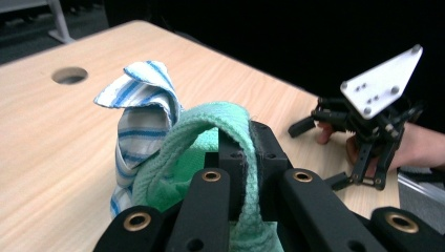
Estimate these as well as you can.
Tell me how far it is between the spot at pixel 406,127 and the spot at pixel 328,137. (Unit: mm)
About 98 millimetres.

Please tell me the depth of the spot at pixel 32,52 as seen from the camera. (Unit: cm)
About 141.5 centimetres.

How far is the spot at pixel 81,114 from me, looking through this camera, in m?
About 0.308 metres.

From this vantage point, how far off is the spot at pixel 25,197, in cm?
About 22.3 centimetres.

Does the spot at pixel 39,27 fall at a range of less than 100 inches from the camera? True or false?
True.

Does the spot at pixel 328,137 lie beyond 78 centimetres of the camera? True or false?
False.

